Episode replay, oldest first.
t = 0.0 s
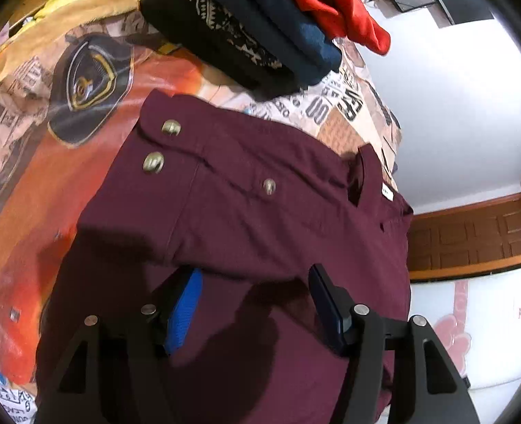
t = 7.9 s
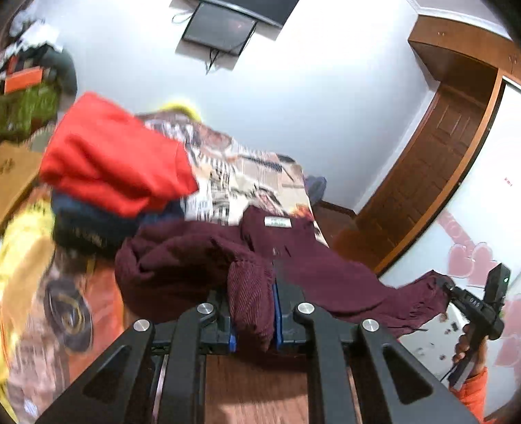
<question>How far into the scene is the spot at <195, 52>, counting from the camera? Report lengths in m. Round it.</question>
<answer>1.01</answer>
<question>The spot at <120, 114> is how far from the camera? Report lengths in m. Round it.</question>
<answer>0.30</answer>
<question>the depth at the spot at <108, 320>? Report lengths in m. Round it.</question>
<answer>0.24</answer>
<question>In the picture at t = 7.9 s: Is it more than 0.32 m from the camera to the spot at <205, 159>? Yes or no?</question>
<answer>yes</answer>
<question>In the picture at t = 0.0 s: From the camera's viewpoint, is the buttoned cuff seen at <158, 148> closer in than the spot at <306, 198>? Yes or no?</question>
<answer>yes</answer>
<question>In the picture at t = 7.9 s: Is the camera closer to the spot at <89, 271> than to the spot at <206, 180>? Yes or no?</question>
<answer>yes</answer>
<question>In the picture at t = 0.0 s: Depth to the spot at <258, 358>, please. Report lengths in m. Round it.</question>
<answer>0.11</answer>
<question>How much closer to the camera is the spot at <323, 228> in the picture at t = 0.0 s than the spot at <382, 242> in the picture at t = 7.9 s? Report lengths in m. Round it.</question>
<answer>1.78</answer>
